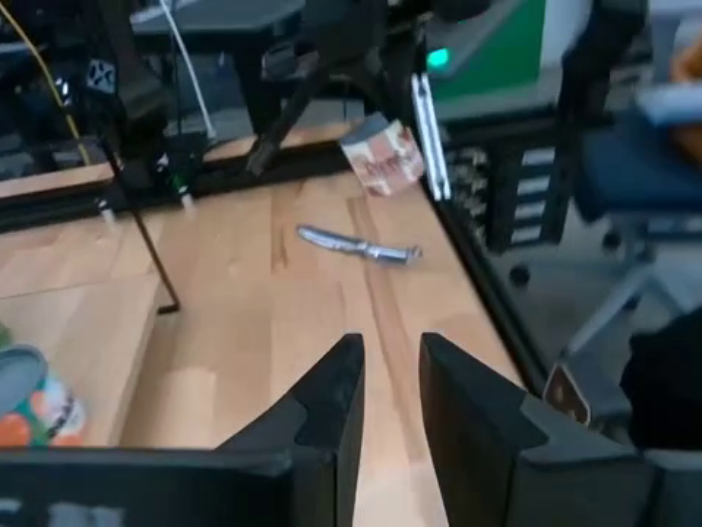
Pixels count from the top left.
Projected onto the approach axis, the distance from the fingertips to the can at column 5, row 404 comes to 13.0 centimeters.
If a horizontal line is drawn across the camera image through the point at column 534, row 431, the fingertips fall above it.
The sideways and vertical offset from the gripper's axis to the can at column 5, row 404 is 20.7 centimeters left and 11.1 centimeters down.
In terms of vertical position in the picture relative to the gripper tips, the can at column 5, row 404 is further down.
